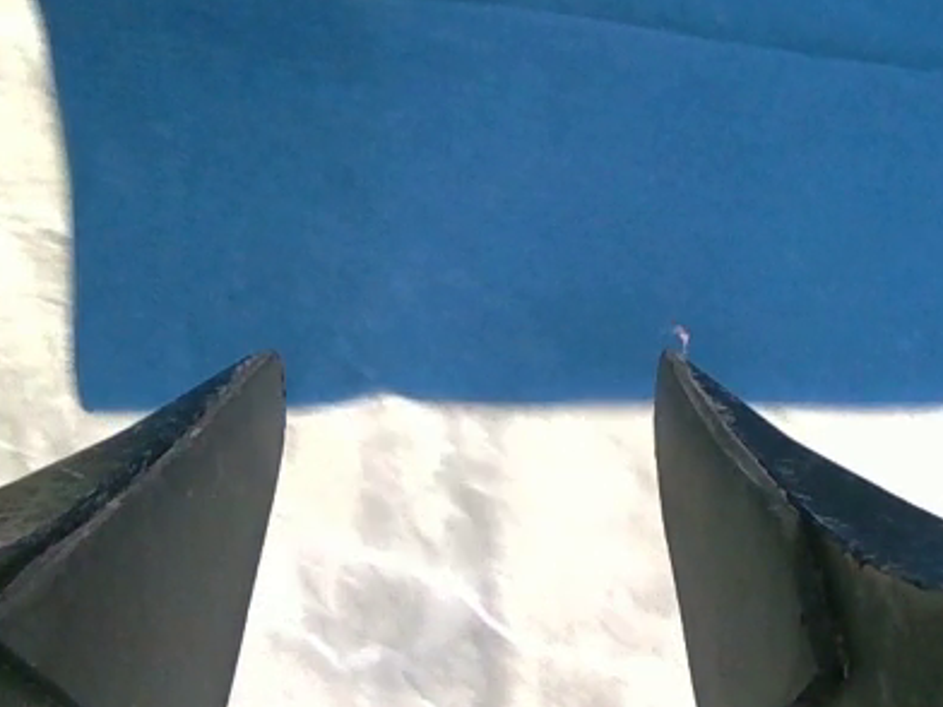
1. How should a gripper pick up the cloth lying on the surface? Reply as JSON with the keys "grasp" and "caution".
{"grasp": "Pinch the near edge of the cloth gently between the two fingers and lift slowly", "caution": "Avoid catching the wrinkled surface underneath"}
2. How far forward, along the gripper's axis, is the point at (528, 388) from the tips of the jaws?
4.3 cm ahead.
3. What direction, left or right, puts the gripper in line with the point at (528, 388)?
Right, as far as I can tell.
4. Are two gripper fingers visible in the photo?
Yes, one on each side.
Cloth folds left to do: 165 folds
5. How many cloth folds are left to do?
There are 165 folds left to do.
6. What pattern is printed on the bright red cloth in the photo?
The cloth isn't red but blue, and it looks plain with no printed pattern.
